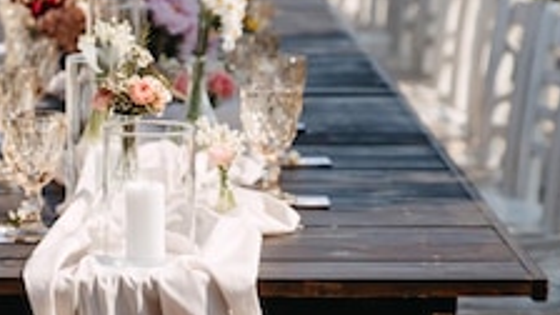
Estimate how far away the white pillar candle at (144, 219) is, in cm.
373.6
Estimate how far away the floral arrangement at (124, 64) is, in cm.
400.8
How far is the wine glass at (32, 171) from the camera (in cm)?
406.2
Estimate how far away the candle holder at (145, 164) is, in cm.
388.7
